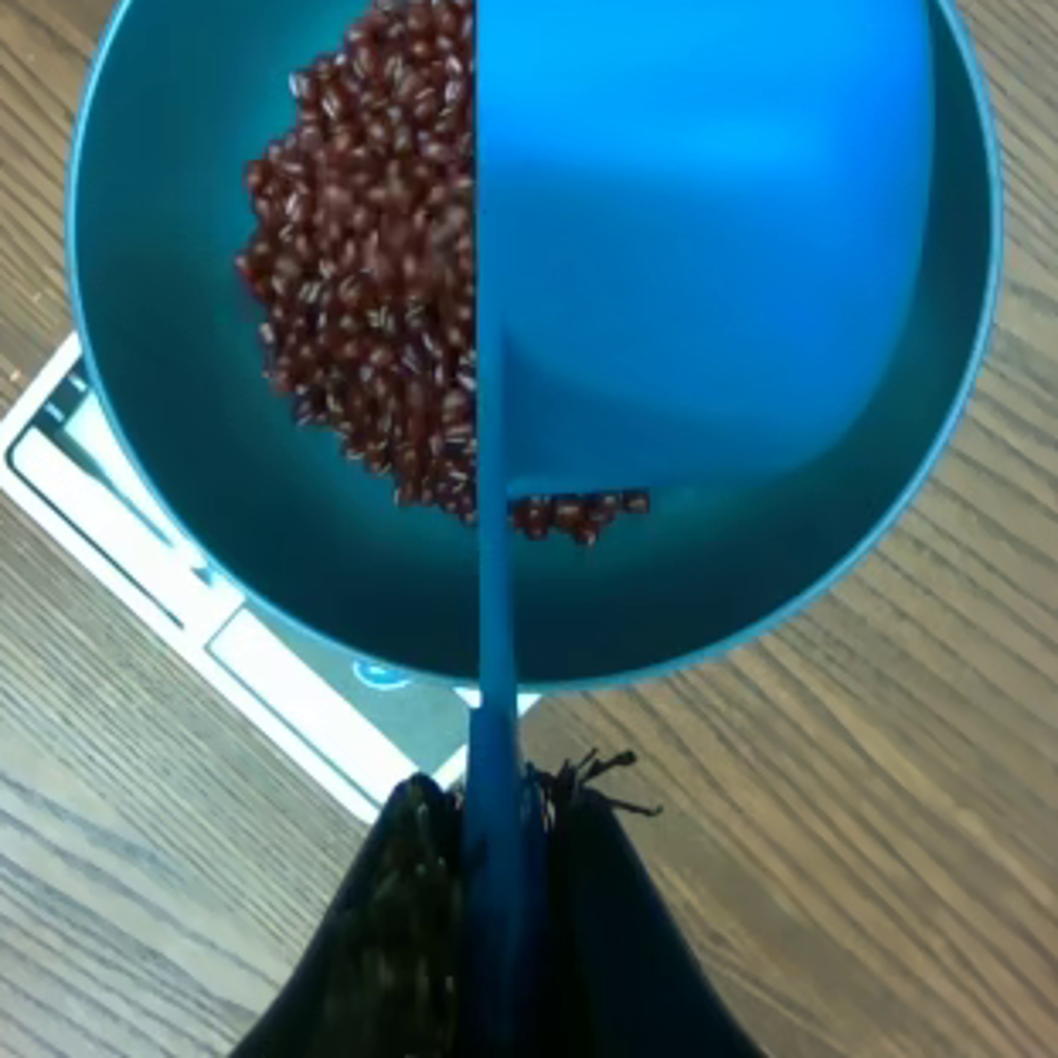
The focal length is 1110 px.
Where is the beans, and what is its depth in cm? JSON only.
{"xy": [365, 226], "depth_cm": 24.1}
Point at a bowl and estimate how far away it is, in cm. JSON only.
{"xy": [151, 175], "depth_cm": 21.7}
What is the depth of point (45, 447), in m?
0.290
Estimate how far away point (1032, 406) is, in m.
0.295
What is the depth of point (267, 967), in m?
0.315
